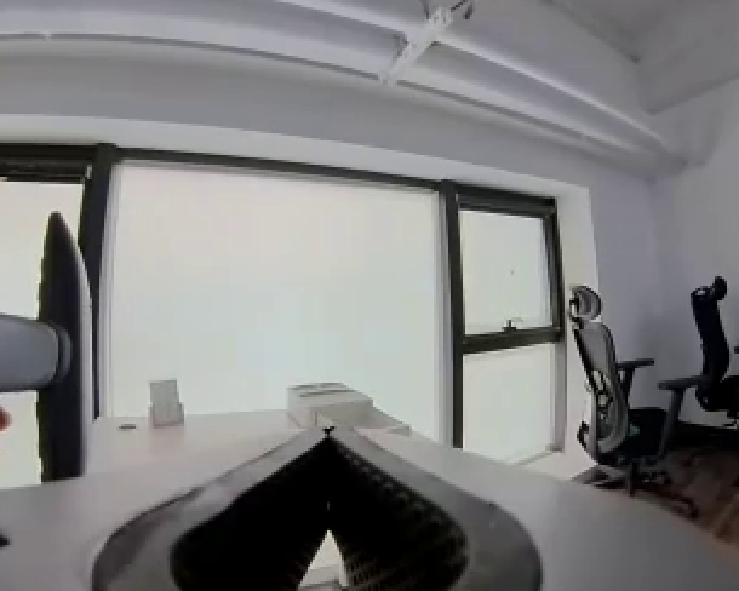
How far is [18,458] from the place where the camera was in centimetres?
106.7

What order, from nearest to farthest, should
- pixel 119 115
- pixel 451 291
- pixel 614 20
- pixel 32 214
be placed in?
pixel 119 115 < pixel 32 214 < pixel 451 291 < pixel 614 20

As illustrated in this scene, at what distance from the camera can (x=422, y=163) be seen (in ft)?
5.452

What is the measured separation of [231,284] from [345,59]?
3.381ft

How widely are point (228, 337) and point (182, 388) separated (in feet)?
0.965

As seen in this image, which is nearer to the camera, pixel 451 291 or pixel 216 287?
pixel 216 287

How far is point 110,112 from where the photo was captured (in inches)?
39.34

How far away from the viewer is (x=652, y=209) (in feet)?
8.222

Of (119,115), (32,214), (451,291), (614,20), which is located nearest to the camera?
(119,115)

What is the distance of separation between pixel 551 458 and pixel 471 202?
172.8 cm

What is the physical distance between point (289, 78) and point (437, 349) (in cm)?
150.5

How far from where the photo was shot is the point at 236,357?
1524mm

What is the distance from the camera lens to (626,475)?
5.426ft

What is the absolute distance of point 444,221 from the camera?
6.344 ft

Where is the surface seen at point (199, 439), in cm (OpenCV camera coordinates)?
(-44.5, 39.7, 90.0)

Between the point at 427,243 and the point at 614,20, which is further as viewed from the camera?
the point at 614,20

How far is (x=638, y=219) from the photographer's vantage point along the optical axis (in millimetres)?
2375

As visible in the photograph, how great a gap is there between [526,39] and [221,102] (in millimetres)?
1796

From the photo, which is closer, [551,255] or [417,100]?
[417,100]

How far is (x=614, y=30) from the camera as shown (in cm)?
231.7

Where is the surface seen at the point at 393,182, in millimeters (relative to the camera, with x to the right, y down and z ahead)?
(131, -578, 1828)

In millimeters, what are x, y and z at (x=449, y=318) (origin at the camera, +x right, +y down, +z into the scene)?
(418, 123, 1919)

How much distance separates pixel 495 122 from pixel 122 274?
1911mm
